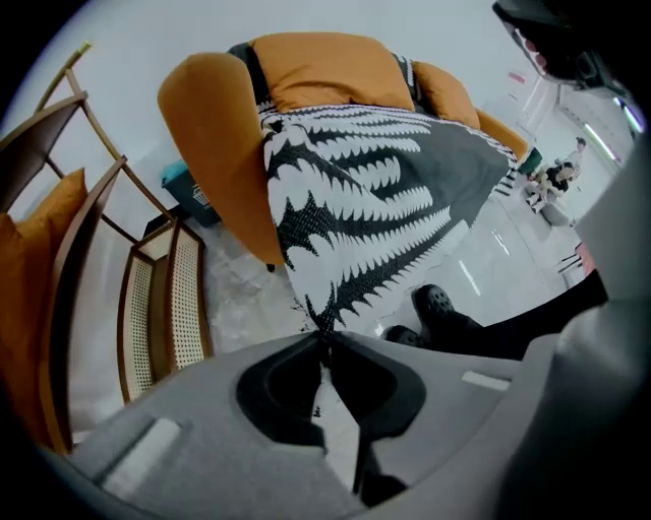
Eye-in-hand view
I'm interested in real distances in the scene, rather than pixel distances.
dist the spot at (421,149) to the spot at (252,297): 0.634 metres
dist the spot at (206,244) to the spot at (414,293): 0.867 metres
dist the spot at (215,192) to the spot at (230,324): 0.456 metres
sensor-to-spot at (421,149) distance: 0.264 metres
